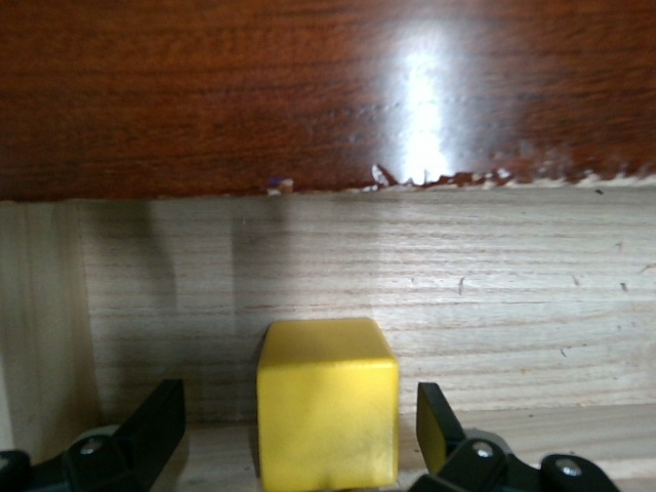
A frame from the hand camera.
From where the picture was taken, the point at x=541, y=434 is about 7 inches away.
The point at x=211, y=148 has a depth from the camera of 3 inches.
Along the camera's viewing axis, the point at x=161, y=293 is 7 inches out.
